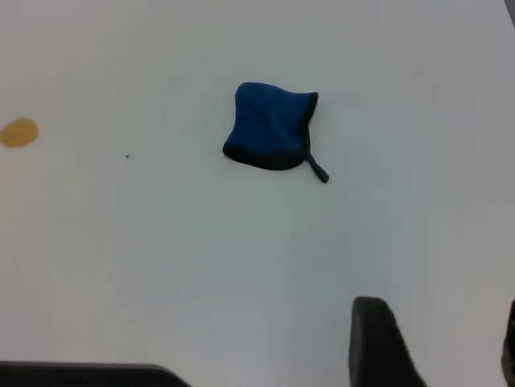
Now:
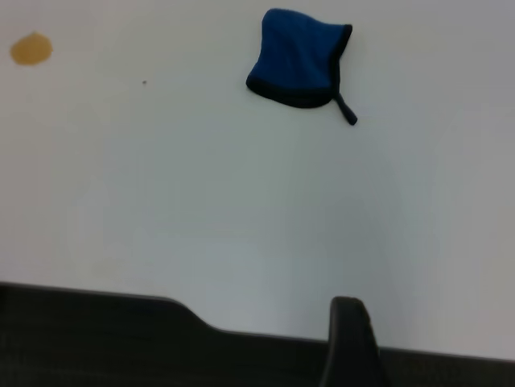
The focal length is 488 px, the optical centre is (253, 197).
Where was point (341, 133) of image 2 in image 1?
[315, 190]
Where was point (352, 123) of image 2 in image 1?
[325, 181]
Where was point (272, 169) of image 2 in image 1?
[252, 228]
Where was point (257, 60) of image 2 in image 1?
[232, 130]
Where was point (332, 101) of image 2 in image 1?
[304, 161]
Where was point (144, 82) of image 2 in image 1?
[127, 156]
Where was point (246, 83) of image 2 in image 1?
[223, 151]
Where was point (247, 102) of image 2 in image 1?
[225, 168]
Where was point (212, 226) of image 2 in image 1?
[197, 288]
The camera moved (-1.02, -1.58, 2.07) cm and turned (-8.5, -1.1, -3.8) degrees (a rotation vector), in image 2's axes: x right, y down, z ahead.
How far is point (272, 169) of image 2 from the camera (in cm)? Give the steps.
Match in image 1: (252, 228)
Lens distortion: small
Corrected for the turn = (252, 228) rotated by (8.5, 1.1, 3.8) degrees = (262, 156)
Disparity in y = 156 - 169 = -13 px
Pixels from centre = 156 - 197 = -41 px
Depth = (focal length · move down - pixels from centre · move ahead) / disparity = (488 · (-1.58) - (-41) · 2.07) / (-13) = (-771.04 - (-84.87)) / (-13) = -686.17 / (-13) = 52.8 cm
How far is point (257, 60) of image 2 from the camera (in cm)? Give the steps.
Match in image 1: (232, 130)
Lens distortion: small
Corrected for the turn = (232, 130) rotated by (8.5, 1.1, 3.8) degrees = (248, 53)
Disparity in x = 248 - 257 = -9 px, too small to triangulate
Estimated depth ≈ 57.8 cm
